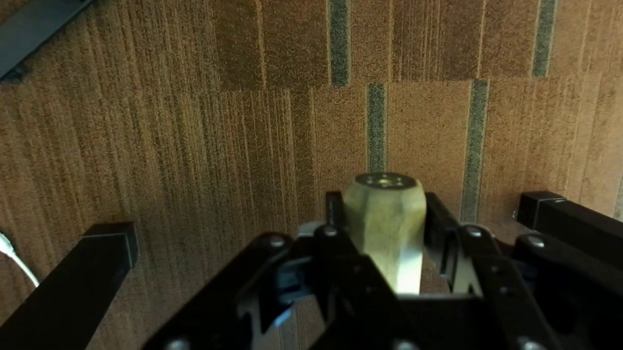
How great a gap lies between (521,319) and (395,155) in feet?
3.130

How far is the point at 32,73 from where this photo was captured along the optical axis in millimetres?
781

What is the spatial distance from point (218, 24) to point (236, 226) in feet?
1.676

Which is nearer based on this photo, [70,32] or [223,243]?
[70,32]

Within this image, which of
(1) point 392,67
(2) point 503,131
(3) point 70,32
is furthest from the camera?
(2) point 503,131

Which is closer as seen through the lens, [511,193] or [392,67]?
[392,67]

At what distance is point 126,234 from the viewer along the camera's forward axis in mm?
882

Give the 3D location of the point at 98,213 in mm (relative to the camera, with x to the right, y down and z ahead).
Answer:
(-540, 92, 893)

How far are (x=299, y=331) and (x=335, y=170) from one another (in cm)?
53.4

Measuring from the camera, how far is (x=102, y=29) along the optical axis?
0.780 metres

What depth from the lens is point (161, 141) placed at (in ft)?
2.858

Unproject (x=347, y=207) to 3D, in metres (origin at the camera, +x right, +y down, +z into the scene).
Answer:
(0.013, 0.013, 0.146)

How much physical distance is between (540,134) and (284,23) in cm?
82.7

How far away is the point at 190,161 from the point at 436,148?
0.680m

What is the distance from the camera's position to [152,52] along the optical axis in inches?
31.90

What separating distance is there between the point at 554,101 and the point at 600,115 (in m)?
0.179

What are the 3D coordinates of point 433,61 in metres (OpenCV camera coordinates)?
(0.317, -0.307, 0.949)

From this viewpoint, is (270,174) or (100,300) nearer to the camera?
(100,300)

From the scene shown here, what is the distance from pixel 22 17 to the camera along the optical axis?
717mm

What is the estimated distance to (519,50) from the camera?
99.2 centimetres

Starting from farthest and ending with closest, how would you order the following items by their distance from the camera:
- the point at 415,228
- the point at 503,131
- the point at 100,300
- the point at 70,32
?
1. the point at 503,131
2. the point at 70,32
3. the point at 100,300
4. the point at 415,228

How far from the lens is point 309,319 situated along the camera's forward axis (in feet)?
3.660

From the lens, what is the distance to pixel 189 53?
0.825 metres
